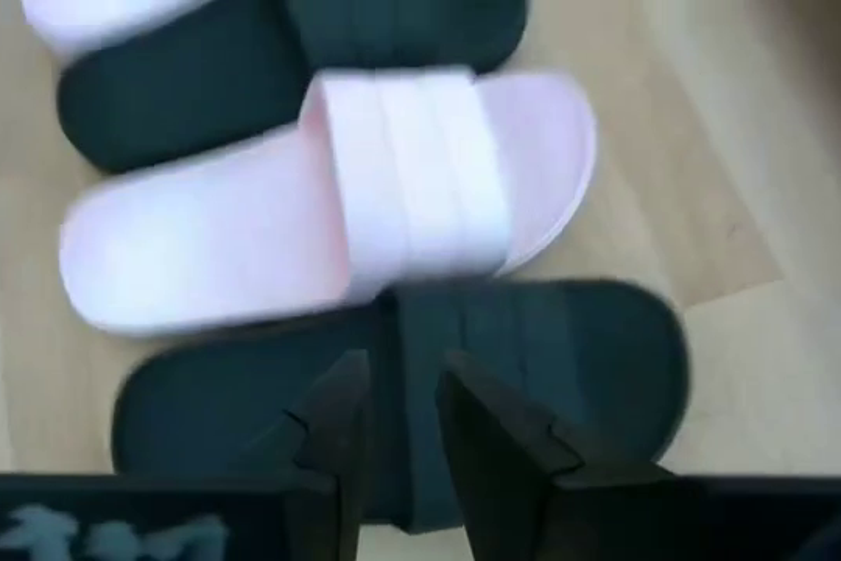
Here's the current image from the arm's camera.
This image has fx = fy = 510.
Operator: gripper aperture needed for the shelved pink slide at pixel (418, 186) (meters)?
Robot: 0.10 meters
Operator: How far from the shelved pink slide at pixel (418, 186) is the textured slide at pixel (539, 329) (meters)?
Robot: 0.07 meters
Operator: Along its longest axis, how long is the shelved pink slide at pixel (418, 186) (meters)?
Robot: 0.25 meters
